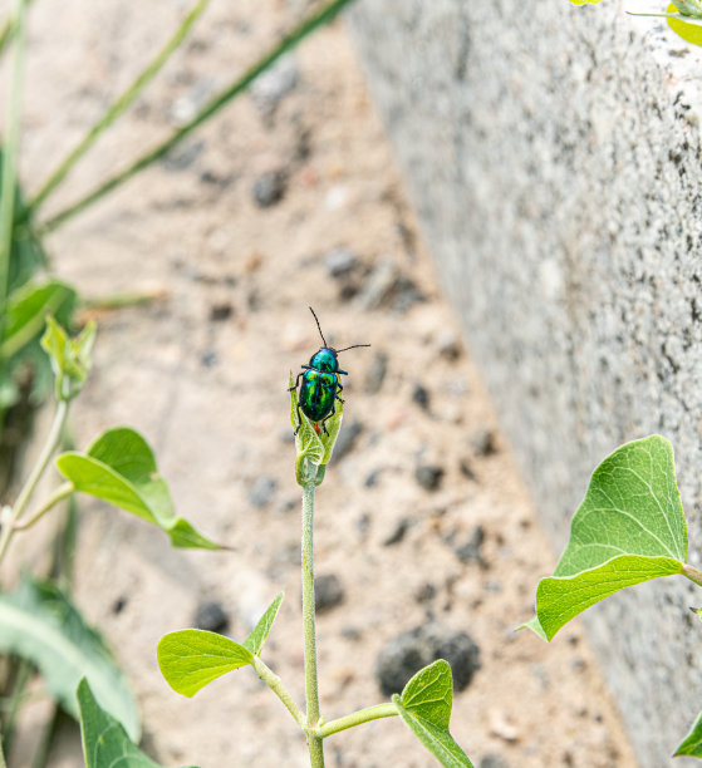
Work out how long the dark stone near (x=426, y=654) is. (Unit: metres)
0.023 metres
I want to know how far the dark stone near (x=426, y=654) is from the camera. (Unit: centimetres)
30.5 centimetres
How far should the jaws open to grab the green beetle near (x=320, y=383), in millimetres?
6 millimetres
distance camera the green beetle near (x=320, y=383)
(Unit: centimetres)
19.3 centimetres
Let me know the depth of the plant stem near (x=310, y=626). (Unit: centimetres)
17.6 centimetres
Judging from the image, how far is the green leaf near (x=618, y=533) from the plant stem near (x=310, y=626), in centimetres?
4.5 centimetres
